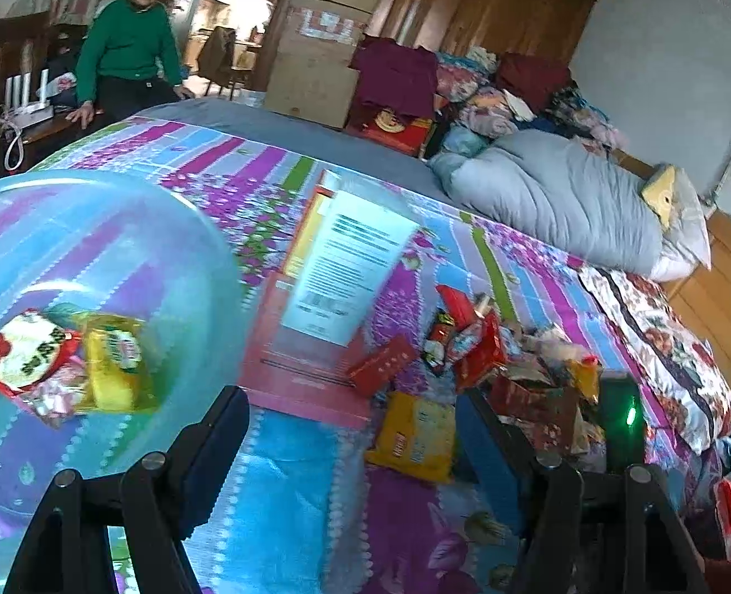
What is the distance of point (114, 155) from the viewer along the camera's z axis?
50.8 centimetres

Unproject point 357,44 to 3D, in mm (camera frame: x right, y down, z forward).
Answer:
(-31, -1289, 1398)

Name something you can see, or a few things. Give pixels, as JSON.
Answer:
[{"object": "clear blue basin", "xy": [79, 222]}]

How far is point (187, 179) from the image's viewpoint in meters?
0.531

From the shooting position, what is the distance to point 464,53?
1.672 meters

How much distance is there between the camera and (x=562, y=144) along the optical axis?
3.538 ft

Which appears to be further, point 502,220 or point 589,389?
point 502,220

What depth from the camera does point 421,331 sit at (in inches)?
17.71

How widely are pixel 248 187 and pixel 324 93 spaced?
46.51 inches

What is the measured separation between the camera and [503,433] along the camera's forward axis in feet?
0.269

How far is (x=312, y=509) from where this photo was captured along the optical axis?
0.211 m

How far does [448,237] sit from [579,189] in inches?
24.31

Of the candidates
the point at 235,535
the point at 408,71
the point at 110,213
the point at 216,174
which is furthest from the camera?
the point at 408,71

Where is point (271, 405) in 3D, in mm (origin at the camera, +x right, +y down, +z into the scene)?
(-79, 91, 269)

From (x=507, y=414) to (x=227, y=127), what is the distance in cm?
96.3

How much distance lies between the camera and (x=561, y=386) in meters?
0.360

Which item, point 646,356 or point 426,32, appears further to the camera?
point 426,32

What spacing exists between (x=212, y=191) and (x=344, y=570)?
1.867 feet
